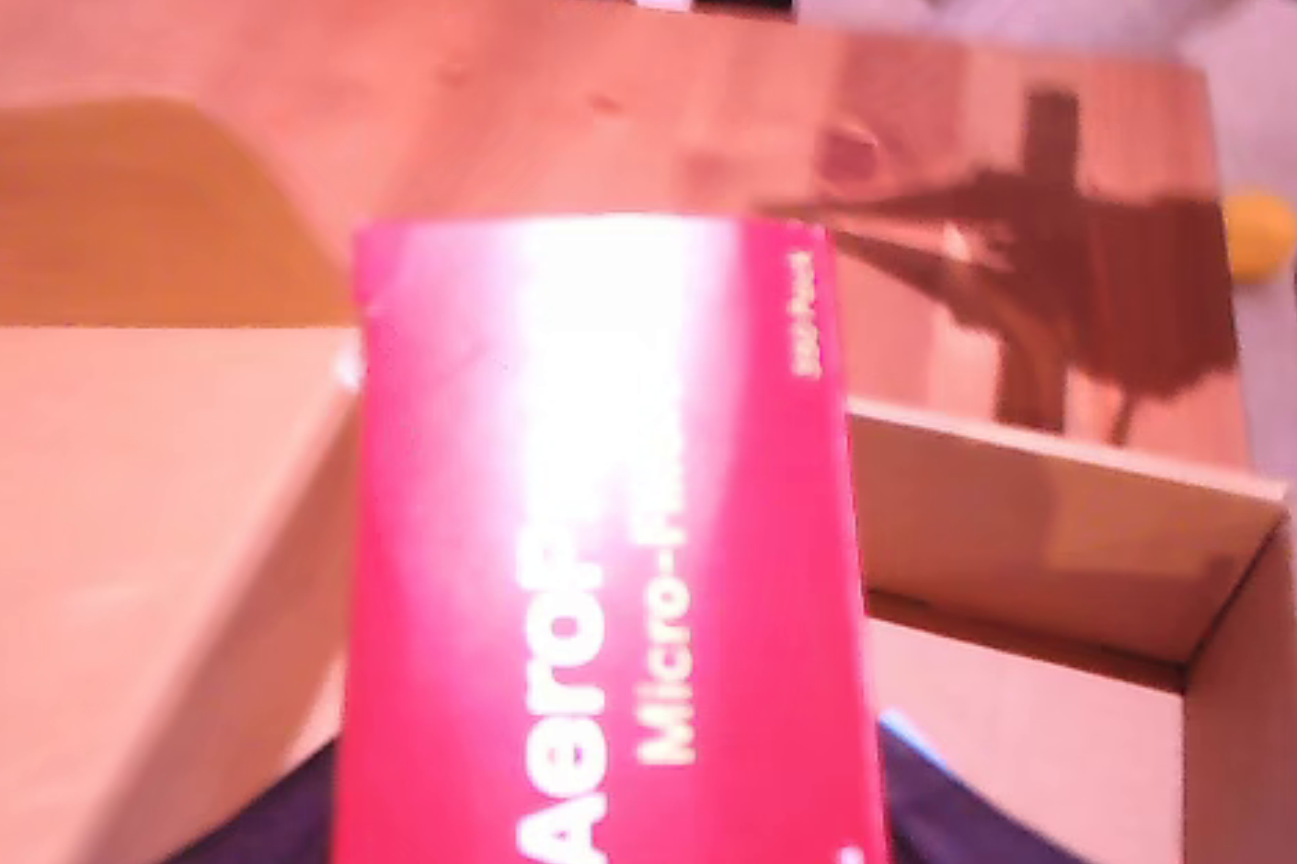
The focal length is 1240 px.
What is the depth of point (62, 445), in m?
0.306
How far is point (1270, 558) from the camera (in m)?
0.267
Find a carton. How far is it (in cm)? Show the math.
Position in the image: (605, 636)
Opposite edges: (351, 645), (859, 635)
Size in pixels = √((859 − 351)² + (645 − 635)²) = 508 px
True size ≈ 3.4 cm
Distance = focal length × true size ÷ size in pixels = 1240 × 3.4 ÷ 508 = 8.3 cm
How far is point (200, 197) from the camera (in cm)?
29.8
